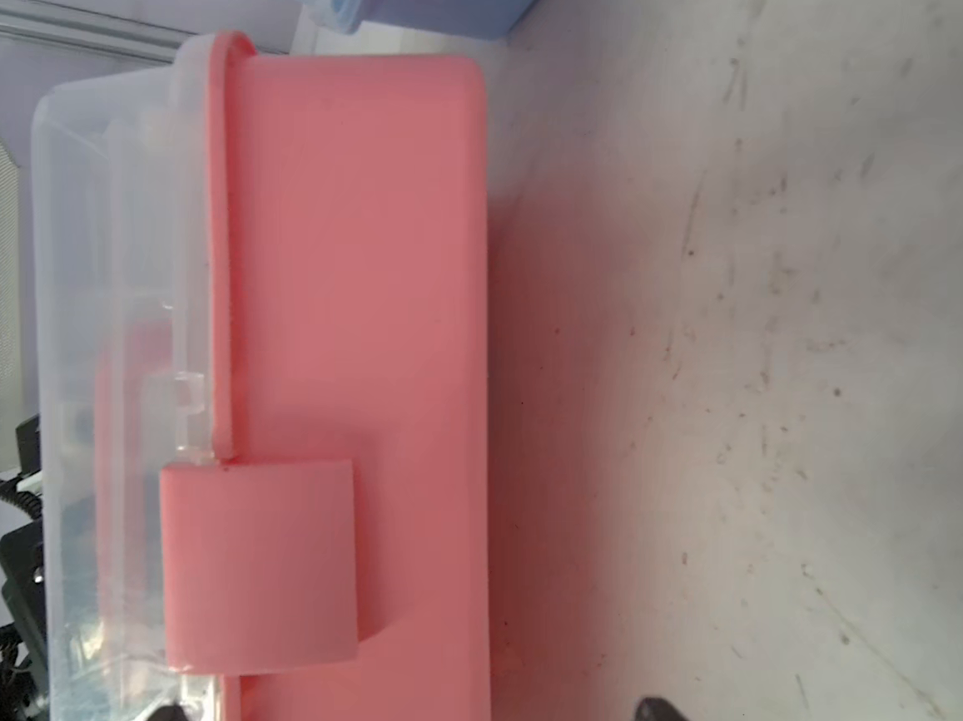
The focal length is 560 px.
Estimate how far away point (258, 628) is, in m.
0.130
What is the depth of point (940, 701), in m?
0.106
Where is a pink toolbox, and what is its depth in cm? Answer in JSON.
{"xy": [261, 197], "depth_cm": 13.8}
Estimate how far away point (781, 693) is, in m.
0.134
